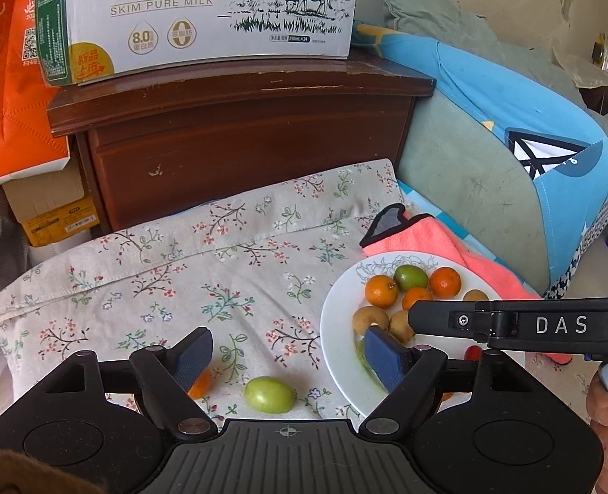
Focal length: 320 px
Quick one: how much further out is the point at (263, 270) than the point at (337, 484)?
Around 280 millimetres, I think.
Estimate how far the point at (342, 233) lies from the point at (263, 270) in the physical scene.
roughly 117 millimetres
What depth would a depth sensor at the camera report for the point at (424, 84)?
I'd estimate 404 millimetres.
i need the depth for the point at (342, 233)
Close to 387 millimetres.
In terms of distance from the camera, does the point at (565, 245) exceed the point at (455, 136)?
No
Guess how far the point at (313, 32) is from the lens.
About 337 millimetres.
